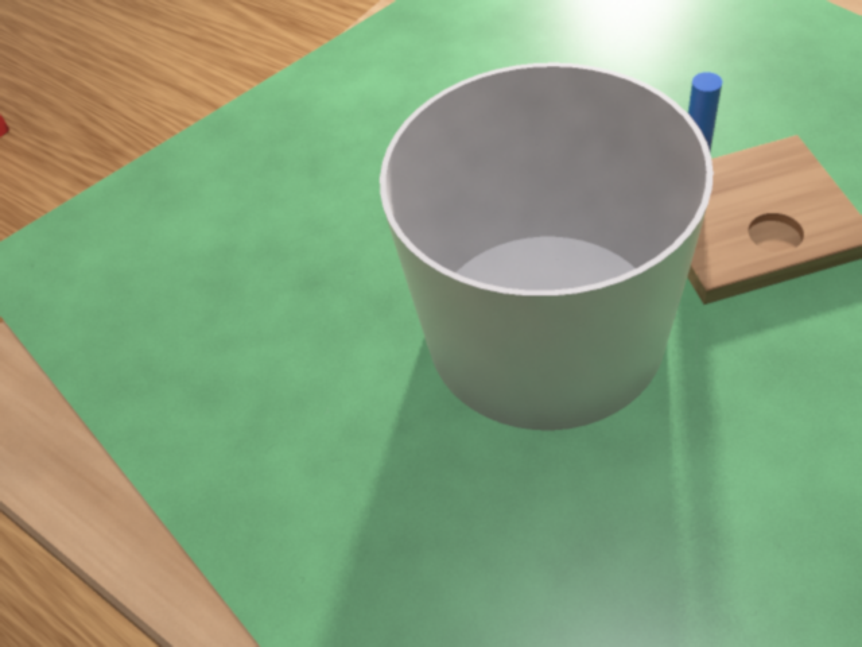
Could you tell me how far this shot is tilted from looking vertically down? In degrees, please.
~38°
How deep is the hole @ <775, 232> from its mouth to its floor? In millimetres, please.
~5mm
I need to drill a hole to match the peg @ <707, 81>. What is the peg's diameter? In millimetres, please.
~11mm
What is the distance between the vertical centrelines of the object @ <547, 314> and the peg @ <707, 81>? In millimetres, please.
~87mm
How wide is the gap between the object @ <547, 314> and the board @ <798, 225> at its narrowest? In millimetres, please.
~15mm
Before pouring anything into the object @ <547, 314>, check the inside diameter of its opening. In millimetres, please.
~104mm
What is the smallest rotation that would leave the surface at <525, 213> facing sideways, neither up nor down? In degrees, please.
~5°
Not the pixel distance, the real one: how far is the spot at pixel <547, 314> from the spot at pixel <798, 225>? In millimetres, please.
~159mm
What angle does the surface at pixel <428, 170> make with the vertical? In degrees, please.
~4°
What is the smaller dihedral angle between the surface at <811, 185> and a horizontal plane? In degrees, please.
~0°
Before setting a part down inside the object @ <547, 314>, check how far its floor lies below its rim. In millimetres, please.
~84mm
